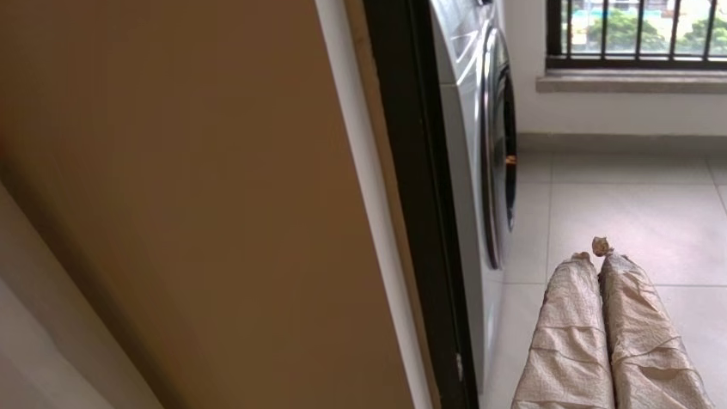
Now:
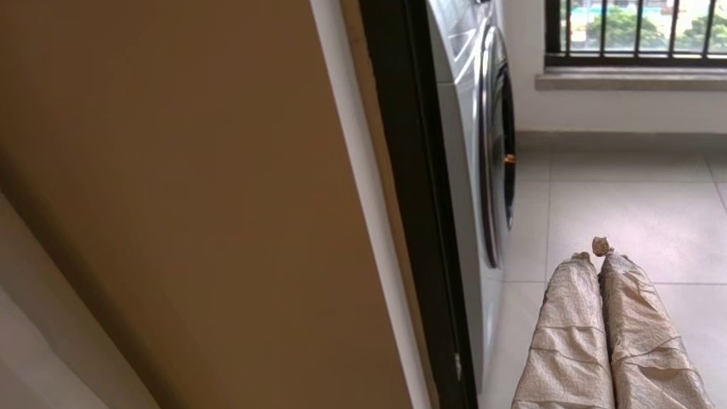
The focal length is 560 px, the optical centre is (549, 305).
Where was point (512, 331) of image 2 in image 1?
[513, 332]
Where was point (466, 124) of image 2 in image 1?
[468, 125]
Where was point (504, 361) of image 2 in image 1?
[505, 362]
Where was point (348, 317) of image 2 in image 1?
[350, 317]
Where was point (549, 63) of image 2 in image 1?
[550, 65]
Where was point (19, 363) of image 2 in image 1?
[24, 361]
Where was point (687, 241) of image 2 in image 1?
[688, 243]
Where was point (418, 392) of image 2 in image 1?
[420, 392]
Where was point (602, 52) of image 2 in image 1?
[603, 55]
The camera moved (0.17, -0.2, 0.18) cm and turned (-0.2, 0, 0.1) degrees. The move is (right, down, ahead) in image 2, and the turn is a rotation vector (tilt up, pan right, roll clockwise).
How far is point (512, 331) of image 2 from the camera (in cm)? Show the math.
In image 1: (513, 332)
Lens distortion: small
With the camera's turn undone = (513, 332) rotated by (0.2, 0, -0.1) degrees = (513, 330)
Disparity in x = 513 - 512 = 1 px, too small to triangulate
Estimated depth ≈ 140.8 cm
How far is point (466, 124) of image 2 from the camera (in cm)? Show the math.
In image 1: (468, 125)
Lens distortion: small
With the camera's turn undone = (468, 125) rotated by (0.2, 0, -0.1) degrees = (468, 123)
Disparity in x = 468 - 466 = 2 px, too small to triangulate
Estimated depth ≈ 84.2 cm
